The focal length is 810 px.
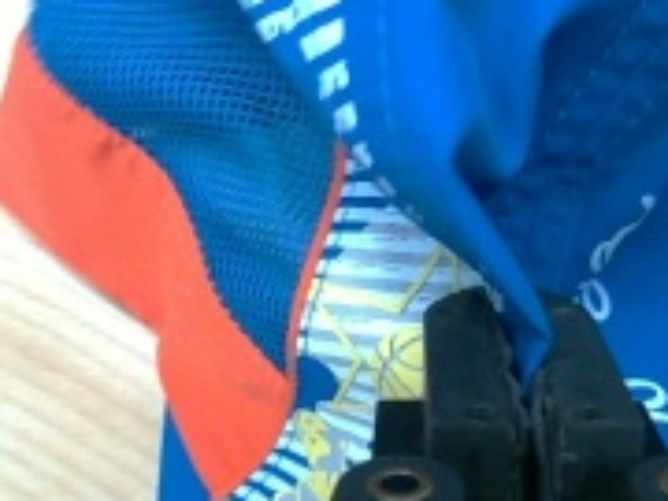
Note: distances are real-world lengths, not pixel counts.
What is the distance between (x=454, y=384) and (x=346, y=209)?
0.051 metres

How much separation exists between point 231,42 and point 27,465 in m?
0.103

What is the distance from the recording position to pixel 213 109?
5.41 inches

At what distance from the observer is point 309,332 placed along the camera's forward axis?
0.432 ft

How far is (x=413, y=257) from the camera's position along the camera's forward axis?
12.4cm

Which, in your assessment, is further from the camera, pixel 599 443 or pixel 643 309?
pixel 643 309

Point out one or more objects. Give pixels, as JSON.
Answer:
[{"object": "blue cap", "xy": [521, 83]}]

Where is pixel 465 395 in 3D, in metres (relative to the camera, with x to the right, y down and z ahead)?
(0.014, 0.015, 0.081)

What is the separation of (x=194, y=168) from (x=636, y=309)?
0.271 feet

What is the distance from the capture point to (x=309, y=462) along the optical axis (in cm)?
13.1

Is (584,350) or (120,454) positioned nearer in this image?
(584,350)

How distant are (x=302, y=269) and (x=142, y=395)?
6.2 centimetres

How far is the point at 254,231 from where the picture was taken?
148 mm

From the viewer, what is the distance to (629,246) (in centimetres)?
14.1

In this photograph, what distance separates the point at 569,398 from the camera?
3.06 inches

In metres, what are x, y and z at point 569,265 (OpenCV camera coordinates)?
(0.039, 0.002, 0.128)

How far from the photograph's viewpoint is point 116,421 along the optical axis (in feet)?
0.581
